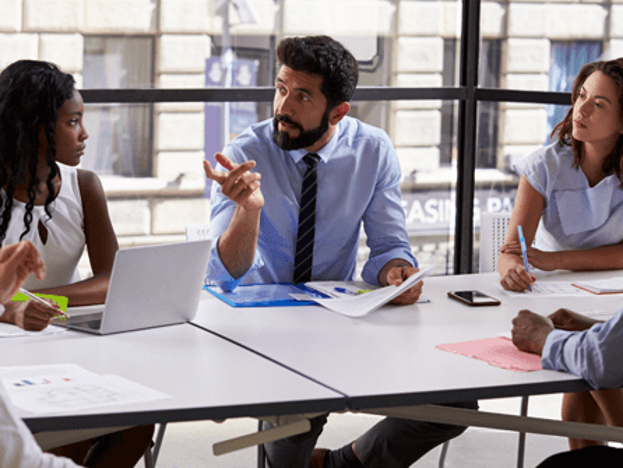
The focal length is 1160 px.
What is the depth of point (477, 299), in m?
2.904
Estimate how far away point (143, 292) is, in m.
2.479
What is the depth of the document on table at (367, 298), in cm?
273.8
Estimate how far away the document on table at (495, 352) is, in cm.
235.5
